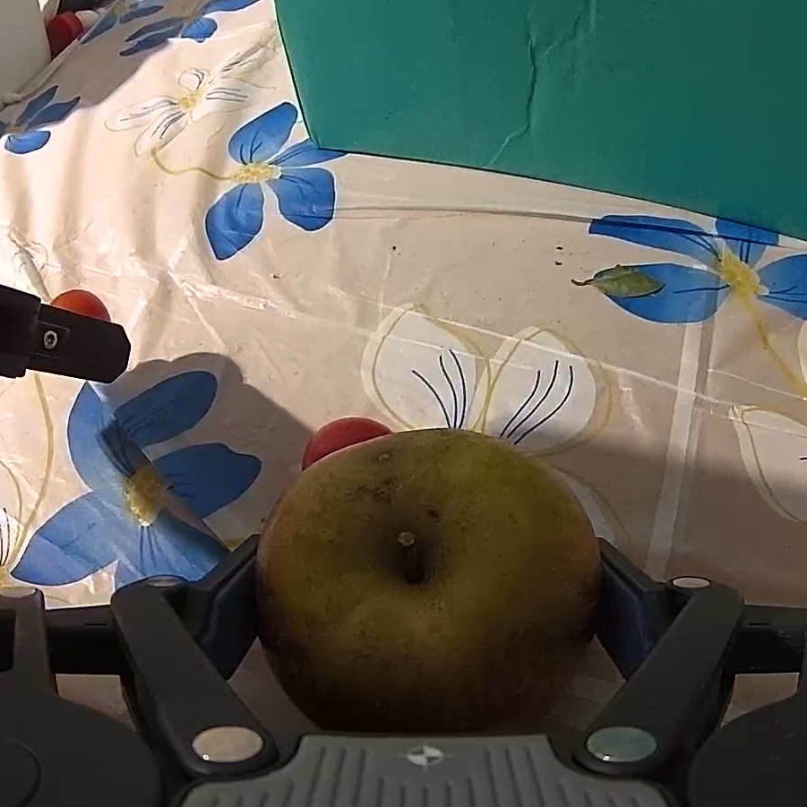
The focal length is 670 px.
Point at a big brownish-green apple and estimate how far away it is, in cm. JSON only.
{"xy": [429, 571], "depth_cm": 10.3}
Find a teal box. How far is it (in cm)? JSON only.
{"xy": [763, 47], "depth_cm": 17.0}
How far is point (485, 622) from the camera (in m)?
0.097
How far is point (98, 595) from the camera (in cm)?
17.6
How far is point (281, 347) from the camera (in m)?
0.222
